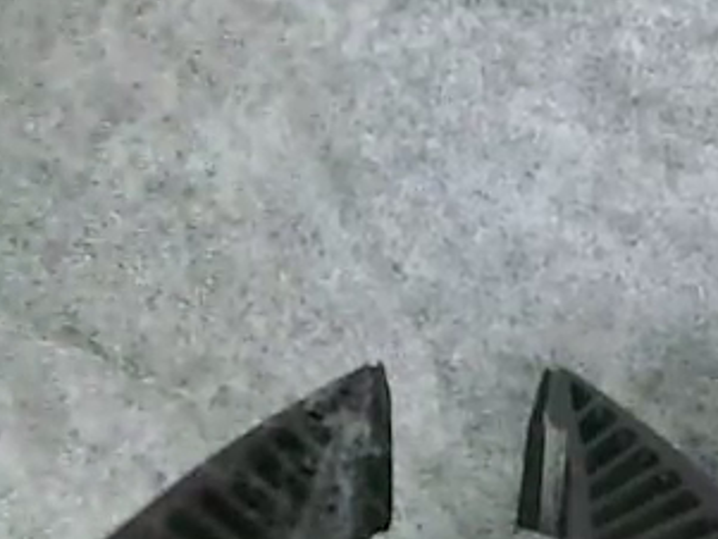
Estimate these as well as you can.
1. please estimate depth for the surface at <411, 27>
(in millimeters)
Around 187 mm.
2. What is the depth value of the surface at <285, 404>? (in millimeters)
The depth is 167 mm.
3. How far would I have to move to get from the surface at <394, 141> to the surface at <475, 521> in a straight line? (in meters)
Roughly 0.06 m in a straight line.
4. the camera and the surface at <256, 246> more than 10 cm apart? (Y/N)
Y.
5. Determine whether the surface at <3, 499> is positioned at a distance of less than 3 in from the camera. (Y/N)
N.
